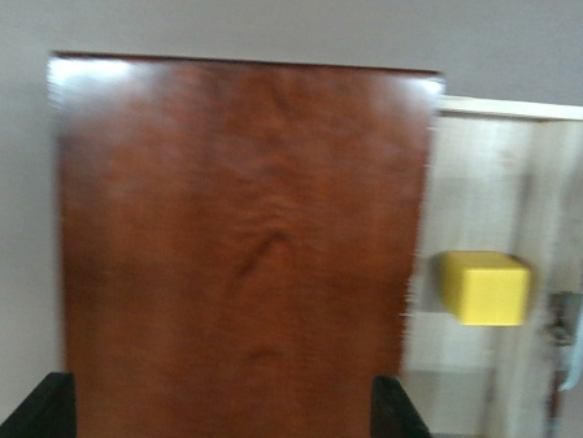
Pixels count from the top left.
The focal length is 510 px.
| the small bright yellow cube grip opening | 6.9 cm |
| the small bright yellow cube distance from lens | 40.3 cm |
